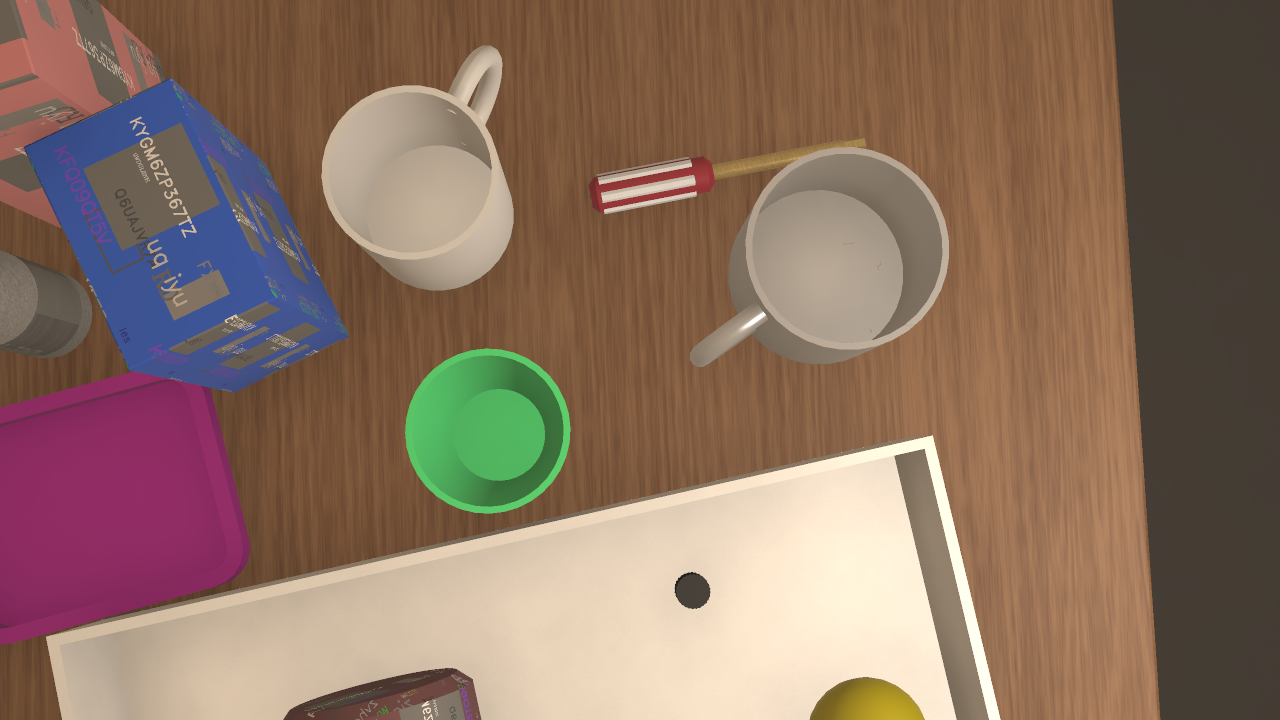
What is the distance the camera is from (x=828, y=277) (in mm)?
740

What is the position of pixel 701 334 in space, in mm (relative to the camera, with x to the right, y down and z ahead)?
(31, -13, 740)

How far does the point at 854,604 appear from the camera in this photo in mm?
729

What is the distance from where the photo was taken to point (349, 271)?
738 mm

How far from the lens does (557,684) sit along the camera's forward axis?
2.371ft

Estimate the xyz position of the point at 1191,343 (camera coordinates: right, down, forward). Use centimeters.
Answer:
(52.4, -1.6, 140.9)

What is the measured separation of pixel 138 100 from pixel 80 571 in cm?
26.1

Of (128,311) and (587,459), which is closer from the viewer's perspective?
(128,311)

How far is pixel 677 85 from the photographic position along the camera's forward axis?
749 millimetres

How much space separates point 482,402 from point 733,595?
15.6 centimetres

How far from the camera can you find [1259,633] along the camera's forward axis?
1.39m

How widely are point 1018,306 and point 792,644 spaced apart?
20.3 centimetres

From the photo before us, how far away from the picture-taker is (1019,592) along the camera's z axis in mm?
735

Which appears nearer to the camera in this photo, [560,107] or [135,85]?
[135,85]

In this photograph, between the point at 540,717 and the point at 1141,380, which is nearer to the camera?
the point at 540,717

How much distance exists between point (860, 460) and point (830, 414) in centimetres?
7.9

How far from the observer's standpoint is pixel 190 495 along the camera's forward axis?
2.378 feet
